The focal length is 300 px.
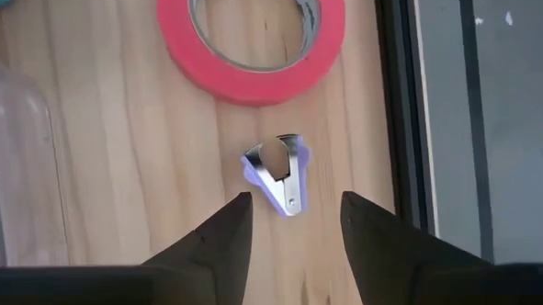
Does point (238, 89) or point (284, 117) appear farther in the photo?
point (284, 117)

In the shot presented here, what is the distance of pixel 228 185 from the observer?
0.680 feet

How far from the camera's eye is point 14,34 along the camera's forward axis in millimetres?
176

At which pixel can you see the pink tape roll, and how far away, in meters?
[254, 37], 0.213 meters

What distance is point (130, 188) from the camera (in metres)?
0.19

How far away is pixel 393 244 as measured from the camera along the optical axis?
0.229ft

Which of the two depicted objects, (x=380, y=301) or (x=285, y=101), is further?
(x=285, y=101)

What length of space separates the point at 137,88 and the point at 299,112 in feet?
0.37

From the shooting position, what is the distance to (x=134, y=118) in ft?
0.64

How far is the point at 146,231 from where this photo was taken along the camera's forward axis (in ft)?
0.64

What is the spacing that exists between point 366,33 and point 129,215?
0.723ft

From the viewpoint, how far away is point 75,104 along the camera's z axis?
184mm

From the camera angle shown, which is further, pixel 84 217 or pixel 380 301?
pixel 84 217

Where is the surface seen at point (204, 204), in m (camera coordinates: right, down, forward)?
(-0.046, 0.035, 0.203)

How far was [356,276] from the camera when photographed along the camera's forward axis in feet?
0.30

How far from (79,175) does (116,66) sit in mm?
74

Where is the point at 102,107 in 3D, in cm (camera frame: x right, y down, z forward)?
(-10.8, -2.9, 18.9)

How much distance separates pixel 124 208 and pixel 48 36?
0.12 meters
